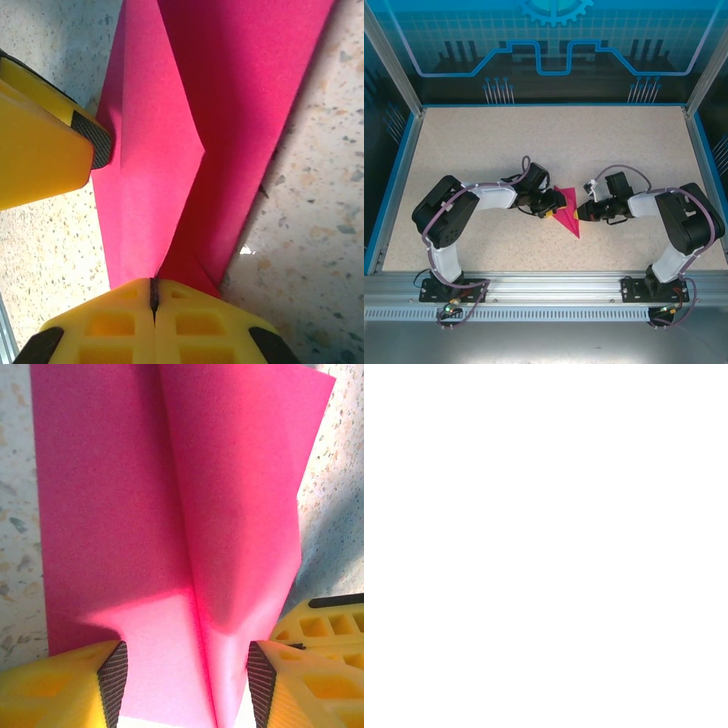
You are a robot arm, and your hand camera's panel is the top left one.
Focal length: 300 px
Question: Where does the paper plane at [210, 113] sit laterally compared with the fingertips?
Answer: About 1.4 centimeters to the right.

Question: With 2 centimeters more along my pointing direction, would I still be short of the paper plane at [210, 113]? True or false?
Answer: False.

